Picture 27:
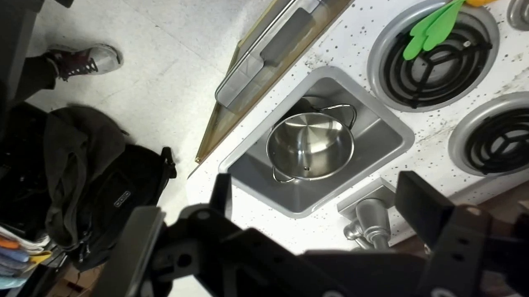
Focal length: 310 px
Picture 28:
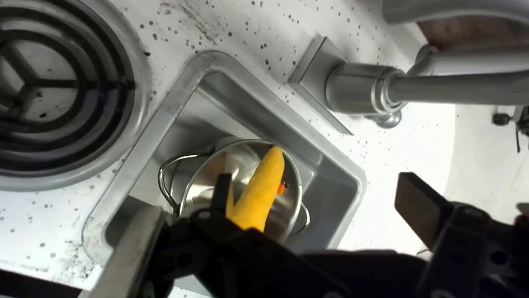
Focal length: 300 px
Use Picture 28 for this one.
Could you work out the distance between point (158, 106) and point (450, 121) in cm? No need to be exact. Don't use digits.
Forty-two centimetres
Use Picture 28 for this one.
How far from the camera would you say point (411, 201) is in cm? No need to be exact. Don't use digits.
Fifteen centimetres
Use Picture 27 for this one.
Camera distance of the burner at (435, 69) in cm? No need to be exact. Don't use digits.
Thirty-six centimetres
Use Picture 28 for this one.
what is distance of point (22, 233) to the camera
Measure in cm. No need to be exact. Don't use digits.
Twenty centimetres
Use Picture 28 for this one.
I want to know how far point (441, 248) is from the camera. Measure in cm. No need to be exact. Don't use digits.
Nine centimetres
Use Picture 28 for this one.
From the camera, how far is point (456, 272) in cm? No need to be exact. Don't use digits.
Eight centimetres
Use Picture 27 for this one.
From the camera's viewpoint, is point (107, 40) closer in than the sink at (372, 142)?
No
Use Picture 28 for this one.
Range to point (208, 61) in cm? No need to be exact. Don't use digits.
Twenty-four centimetres
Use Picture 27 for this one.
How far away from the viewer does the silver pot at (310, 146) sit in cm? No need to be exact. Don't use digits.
Fifty-three centimetres
